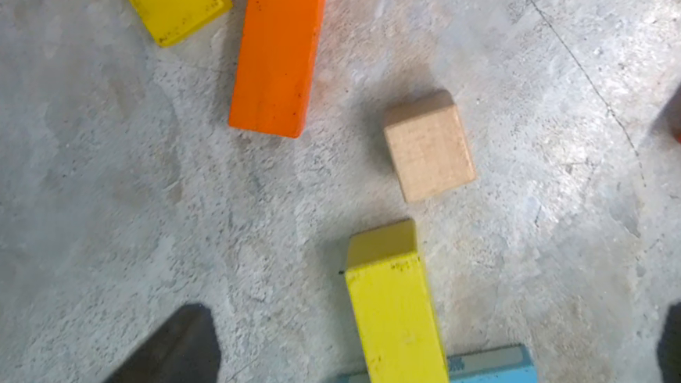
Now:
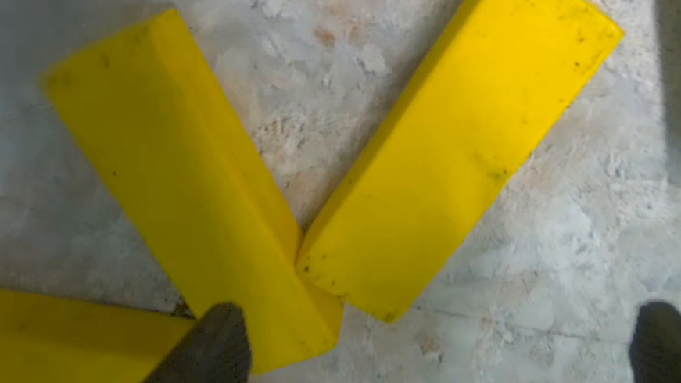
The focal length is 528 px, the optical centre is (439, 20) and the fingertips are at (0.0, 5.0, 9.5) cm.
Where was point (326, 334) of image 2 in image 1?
out of view
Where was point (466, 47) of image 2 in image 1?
out of view
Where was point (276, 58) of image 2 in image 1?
out of view
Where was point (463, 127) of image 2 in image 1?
out of view
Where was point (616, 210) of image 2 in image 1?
out of view
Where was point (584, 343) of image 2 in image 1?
[541, 22]
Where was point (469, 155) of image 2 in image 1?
out of view
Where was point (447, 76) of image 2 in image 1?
out of view
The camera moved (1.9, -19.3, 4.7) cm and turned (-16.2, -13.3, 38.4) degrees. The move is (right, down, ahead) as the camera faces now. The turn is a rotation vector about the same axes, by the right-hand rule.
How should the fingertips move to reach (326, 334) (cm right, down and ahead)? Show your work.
Same point in image 1: out of view, so can't triangulate
Depth by eye ≈ 13.8 cm
Right of the camera ≈ -3.0 cm
Down from the camera ≈ 7.7 cm
Offset = (right, down, depth) − fingertips = (-3.0, 7.7, 13.8) − (0.0, 5.0, 9.5) = (-3.0, 2.7, 4.3) cm
Between the fingers? no
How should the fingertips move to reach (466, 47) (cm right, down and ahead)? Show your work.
Same point in image 1: out of view, so can't triangulate
Depth by eye ≈ 11.3 cm
Right of the camera = (x − centre x) × depth ÷ focal length = (466 − 439) × 11.3 ÷ 528 = 0.6 cm
Down from the camera = (y − centre y) × depth ÷ focal length = (47 − 20) × 11.3 ÷ 528 = 0.6 cm
Offset = (right, down, depth) − fingertips = (0.6, 0.6, 11.3) − (0.0, 5.0, 9.5) = (0.6, -4.4, 1.8) cm
Between the fingers? no
